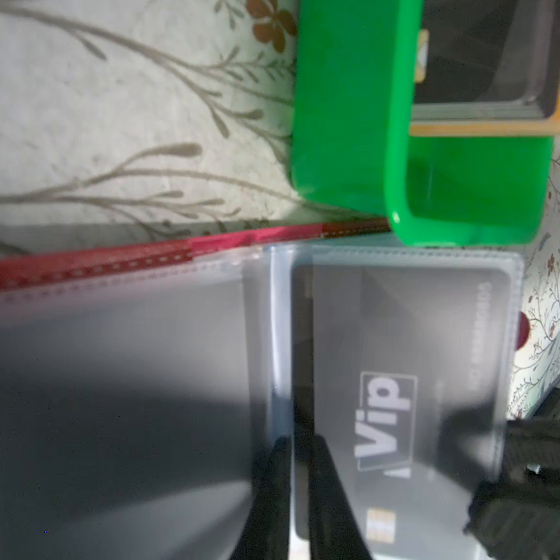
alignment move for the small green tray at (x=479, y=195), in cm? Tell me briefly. Approximately 7.2 cm right and 5.6 cm up.
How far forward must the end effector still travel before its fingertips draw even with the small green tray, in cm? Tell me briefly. Close to 6.3 cm.
